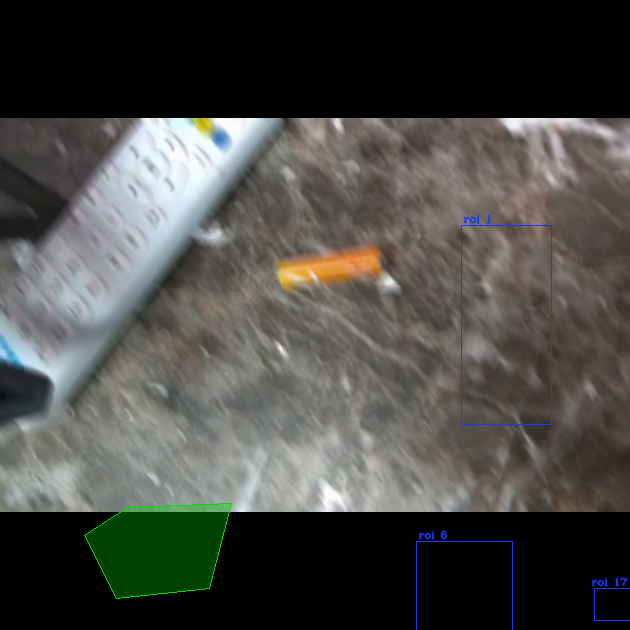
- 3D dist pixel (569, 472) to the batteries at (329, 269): 0.11 meters
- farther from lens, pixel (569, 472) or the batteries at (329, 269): the batteries at (329, 269)
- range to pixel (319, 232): 0.22 meters
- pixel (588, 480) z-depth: 0.17 meters
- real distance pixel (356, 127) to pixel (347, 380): 0.10 meters
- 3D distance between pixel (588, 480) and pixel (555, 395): 0.03 meters
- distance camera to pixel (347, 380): 0.21 meters
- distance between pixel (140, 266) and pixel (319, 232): 0.08 meters
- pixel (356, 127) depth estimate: 0.22 meters
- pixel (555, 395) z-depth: 0.17 meters
